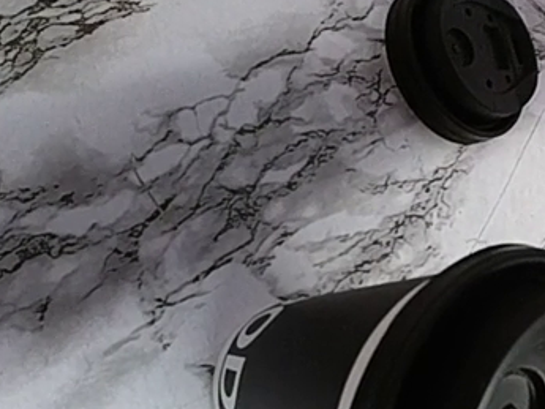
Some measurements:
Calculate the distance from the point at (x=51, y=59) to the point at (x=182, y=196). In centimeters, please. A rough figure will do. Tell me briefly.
The real-world distance between the point at (x=51, y=59) and the point at (x=182, y=196) is approximately 7 cm.

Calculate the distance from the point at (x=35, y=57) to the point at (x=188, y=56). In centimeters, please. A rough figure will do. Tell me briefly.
The real-world distance between the point at (x=35, y=57) and the point at (x=188, y=56) is approximately 6 cm.

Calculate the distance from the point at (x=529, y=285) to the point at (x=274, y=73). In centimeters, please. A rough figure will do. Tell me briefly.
The real-world distance between the point at (x=529, y=285) and the point at (x=274, y=73) is approximately 14 cm.

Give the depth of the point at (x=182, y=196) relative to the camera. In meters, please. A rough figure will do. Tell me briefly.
In camera coordinates, the point at (x=182, y=196) has a depth of 0.19 m.

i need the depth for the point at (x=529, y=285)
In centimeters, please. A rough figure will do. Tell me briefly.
The distance from the camera to the point at (x=529, y=285) is 10 cm.

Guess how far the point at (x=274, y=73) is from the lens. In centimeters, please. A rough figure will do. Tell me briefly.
The depth of the point at (x=274, y=73) is 21 cm.

